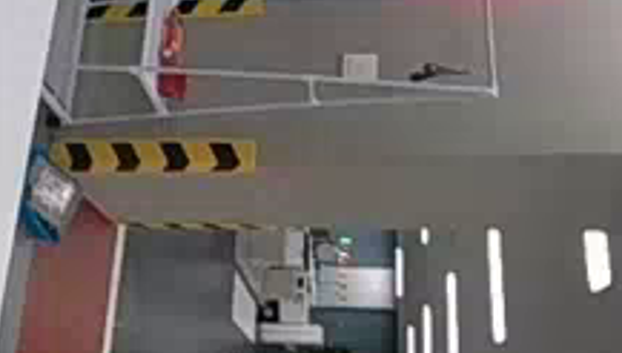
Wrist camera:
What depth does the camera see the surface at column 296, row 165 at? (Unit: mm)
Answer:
around 2268 mm
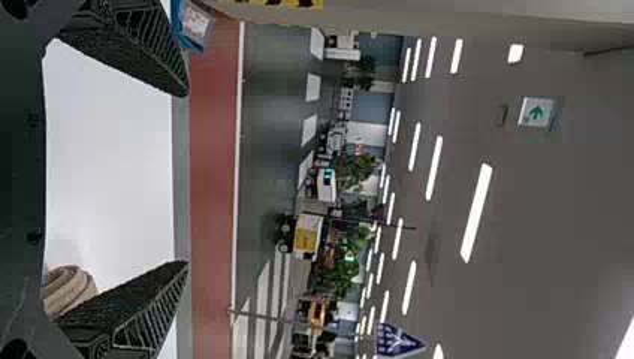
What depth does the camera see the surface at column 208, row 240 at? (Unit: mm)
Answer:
around 2871 mm
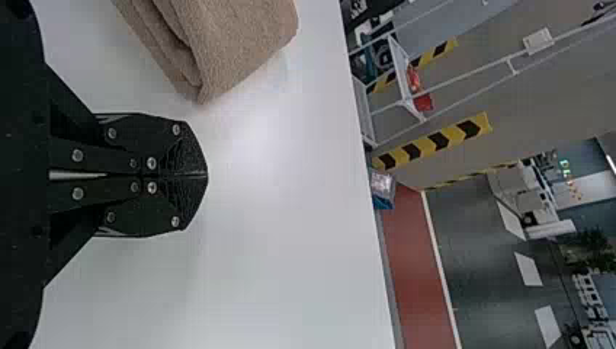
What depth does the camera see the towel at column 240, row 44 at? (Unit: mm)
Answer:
around 260 mm
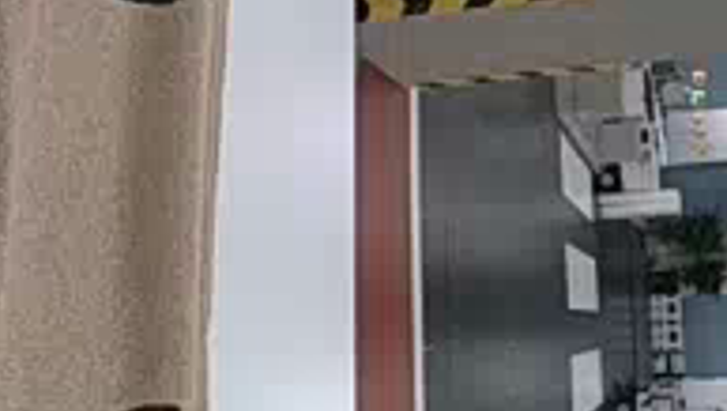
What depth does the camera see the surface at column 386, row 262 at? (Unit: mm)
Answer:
around 3015 mm
